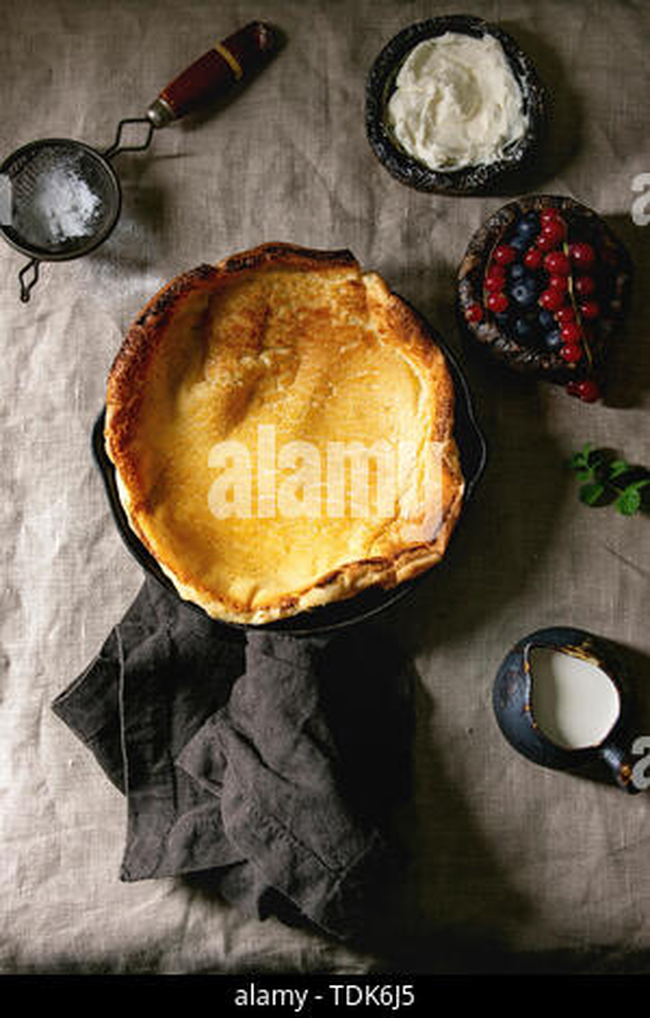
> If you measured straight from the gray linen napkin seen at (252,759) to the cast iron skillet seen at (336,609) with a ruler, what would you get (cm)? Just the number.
11.1
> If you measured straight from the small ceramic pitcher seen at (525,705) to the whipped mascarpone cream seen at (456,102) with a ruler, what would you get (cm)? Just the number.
39.2
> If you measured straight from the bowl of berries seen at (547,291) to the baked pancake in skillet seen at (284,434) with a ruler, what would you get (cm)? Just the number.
18.7
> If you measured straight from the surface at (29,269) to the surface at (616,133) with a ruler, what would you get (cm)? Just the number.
41.1
